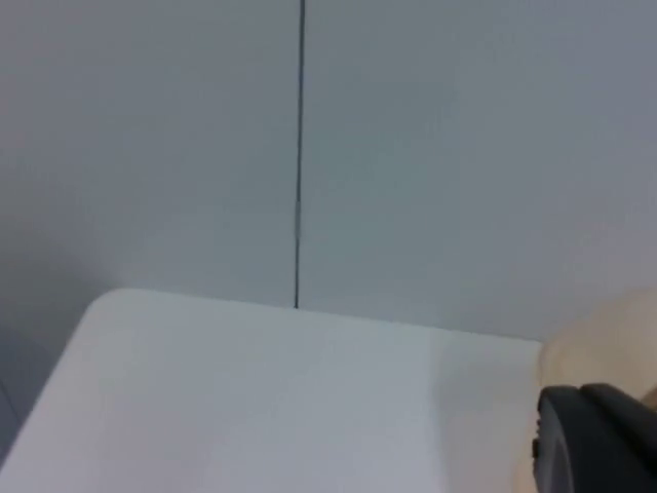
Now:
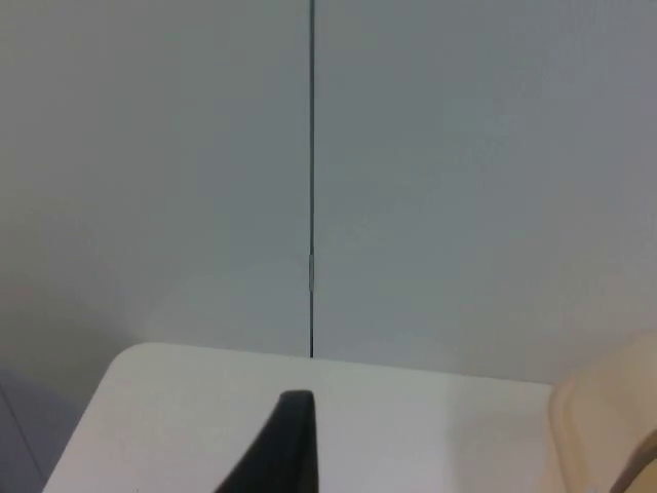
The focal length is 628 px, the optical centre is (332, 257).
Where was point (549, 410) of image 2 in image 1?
[538, 367]
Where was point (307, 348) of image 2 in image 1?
[292, 297]
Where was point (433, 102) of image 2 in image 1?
[433, 38]
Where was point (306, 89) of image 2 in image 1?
[296, 20]
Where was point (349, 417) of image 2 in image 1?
[332, 369]
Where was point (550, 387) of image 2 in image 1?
[538, 344]
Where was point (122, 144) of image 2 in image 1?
[96, 74]
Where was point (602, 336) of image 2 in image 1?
[593, 293]
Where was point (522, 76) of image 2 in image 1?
[529, 13]
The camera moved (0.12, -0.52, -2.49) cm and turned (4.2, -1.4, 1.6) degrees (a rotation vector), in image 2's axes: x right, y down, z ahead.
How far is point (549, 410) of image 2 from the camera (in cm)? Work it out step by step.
In image 1: (538, 367)
Lens distortion: small
Corrected for the turn = (538, 367) rotated by (-4.2, 1.4, -1.6) degrees = (562, 410)
Shift in x = 562 - 549 = 13 px
Pixels from centre = 562 - 332 = 230 px
Depth = (focal length * move right - pixels from centre * move ahead) / shift = (628 * 0.12 - 230 * (-2.49)) / 13 = (75.36 - (-572.7)) / 13 = 648.06 / 13 = 49.9 cm
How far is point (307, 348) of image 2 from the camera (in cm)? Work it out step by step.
In image 1: (292, 297)
Lens distortion: small
Corrected for the turn = (292, 297) rotated by (-4.2, 1.4, -1.6) degrees = (309, 344)
Shift in y = 344 - 348 = -4 px, too small to triangulate
Depth by eye ~ 69.4 cm
